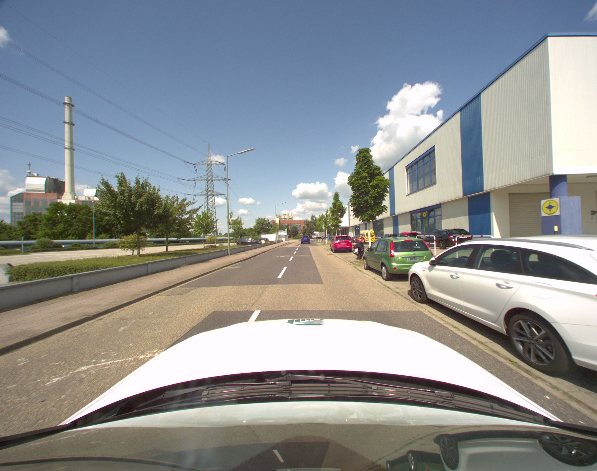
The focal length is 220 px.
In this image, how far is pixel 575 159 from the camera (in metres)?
10.5

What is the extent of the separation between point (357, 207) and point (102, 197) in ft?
42.6

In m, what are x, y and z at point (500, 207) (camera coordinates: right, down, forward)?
(12.58, -1.68, 14.23)

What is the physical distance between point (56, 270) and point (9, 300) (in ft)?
13.1

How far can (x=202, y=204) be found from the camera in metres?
16.8

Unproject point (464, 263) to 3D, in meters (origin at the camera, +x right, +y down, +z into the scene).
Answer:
(2.74, 0.49, 3.80)

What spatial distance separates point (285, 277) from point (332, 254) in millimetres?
12456

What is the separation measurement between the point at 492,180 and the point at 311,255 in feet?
43.4

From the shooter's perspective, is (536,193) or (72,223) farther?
(72,223)

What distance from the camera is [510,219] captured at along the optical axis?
14.3 metres

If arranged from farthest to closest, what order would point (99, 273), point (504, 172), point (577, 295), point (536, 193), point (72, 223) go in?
point (72, 223) → point (536, 193) → point (504, 172) → point (99, 273) → point (577, 295)

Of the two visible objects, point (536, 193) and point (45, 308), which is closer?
point (45, 308)

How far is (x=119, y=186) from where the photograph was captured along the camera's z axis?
11286mm

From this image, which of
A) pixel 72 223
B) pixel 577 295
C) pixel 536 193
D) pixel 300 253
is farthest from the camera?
pixel 72 223

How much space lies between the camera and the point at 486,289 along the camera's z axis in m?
3.18

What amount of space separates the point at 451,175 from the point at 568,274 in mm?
18729

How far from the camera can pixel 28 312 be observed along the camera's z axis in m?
4.80

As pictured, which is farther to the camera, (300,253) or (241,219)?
(241,219)

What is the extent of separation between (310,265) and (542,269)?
10020 millimetres

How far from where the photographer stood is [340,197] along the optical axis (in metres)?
26.3

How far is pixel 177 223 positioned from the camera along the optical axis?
1747cm

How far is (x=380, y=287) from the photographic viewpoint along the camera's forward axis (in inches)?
269

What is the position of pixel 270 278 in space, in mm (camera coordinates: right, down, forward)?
(-1215, 1654, 8376)
